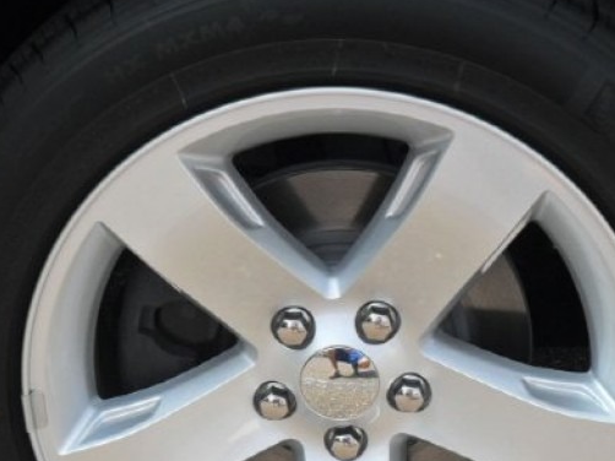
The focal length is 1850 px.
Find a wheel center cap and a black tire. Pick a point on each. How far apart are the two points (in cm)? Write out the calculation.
Wheel center cap: at (341, 383), depth ≈ 149.1 cm
Black tire: at (404, 47), depth ≈ 137.9 cm
Difference in the image plane ≈ 25.9 cm
Depth difference = 149.1 − 137.9 = 11.2 cm
Distance = √(difference in the image plane² + depth difference²) = √(25.9² + 11.2²) = 28.2 cm
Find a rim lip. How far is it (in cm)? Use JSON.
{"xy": [246, 357], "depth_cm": 150.7}
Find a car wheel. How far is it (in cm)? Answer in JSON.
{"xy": [349, 330], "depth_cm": 148.4}
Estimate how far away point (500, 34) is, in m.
1.37
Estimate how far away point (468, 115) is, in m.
1.40
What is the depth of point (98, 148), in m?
1.41
